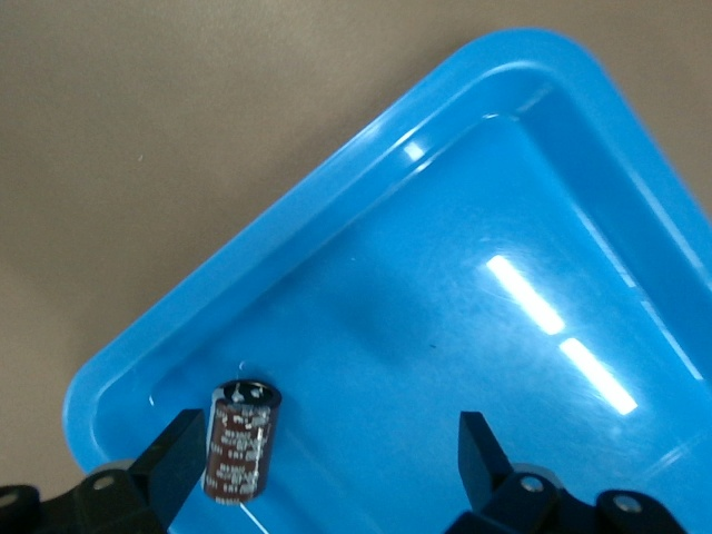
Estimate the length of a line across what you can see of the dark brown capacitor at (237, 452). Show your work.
Physical span ≈ 5.3 cm
Endpoints: (228, 504), (250, 379)
Span in the image = √((250 − 228)² + (504 − 379)²) = 127 px
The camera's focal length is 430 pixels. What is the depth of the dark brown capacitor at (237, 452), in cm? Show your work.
Depth = focal length × physical span / span in the image = 430 × 5.3 / 127 = 17.9 cm
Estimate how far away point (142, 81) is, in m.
0.189
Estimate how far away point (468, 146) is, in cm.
18.4
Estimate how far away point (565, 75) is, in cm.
15.1
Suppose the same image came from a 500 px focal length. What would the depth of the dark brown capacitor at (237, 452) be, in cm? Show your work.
Depth = focal length × physical span / span in the image = 500 × 5.3 / 127 = 20.9 cm
